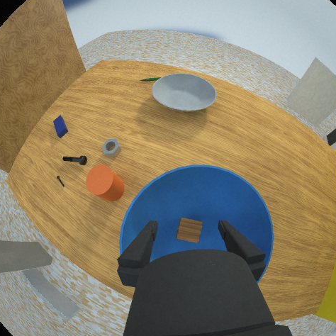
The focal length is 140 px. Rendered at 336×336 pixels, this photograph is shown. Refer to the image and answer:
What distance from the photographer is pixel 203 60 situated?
2.037 m

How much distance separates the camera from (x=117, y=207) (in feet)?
0.745

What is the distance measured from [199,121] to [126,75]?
292 mm

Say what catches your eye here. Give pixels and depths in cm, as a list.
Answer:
- cube (188, 230): 18.0 cm
- bowl (200, 202): 21.6 cm
- nut (109, 145): 26.6 cm
- bolt (81, 159): 24.3 cm
- block (60, 126): 28.6 cm
- pen (151, 79): 35.0 cm

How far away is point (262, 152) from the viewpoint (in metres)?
0.265

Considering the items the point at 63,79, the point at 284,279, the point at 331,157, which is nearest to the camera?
the point at 284,279

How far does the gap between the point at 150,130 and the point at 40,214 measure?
31.0 cm

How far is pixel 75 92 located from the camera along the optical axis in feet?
1.178

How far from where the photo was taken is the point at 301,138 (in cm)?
28.7

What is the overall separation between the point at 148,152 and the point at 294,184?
331mm

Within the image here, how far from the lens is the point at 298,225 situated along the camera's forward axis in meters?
0.199

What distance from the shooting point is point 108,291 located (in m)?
0.820

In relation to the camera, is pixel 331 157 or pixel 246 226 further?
pixel 331 157

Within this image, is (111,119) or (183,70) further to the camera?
(183,70)

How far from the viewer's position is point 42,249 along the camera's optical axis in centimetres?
89.1

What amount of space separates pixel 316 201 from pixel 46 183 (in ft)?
2.149

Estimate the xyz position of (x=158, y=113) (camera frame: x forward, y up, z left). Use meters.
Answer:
(0.303, 0.120, 0.022)

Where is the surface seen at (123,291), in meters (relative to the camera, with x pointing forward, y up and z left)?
(0.170, -0.204, 0.079)
